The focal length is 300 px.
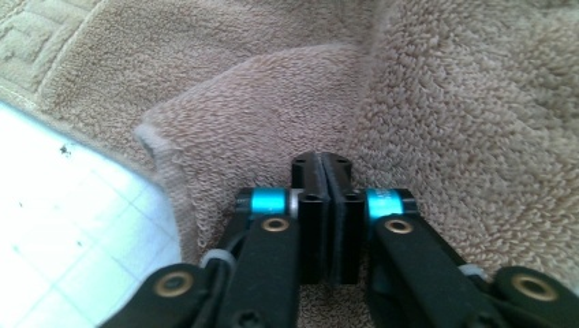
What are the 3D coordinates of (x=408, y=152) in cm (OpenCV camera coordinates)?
(4.0, -0.4, 9.9)

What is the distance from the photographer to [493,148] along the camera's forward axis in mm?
91

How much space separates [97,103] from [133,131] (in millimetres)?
33

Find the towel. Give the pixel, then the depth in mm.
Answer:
[443,101], 96 mm

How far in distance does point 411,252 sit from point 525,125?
0.062 m

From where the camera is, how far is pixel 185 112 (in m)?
0.110

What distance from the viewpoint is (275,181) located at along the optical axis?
10.4cm

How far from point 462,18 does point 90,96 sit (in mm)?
160

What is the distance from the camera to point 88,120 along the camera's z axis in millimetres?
137

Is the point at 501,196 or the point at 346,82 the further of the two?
the point at 346,82

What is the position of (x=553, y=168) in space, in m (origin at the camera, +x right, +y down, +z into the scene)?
(0.078, 0.001, 0.087)

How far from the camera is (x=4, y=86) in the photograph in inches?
5.59

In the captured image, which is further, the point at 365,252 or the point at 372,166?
the point at 372,166

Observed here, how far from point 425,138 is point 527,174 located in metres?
0.031

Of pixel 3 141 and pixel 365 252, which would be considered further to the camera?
pixel 3 141

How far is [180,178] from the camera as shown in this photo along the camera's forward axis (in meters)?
0.098

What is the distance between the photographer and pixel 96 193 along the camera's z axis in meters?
0.126

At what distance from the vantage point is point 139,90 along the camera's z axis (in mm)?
129
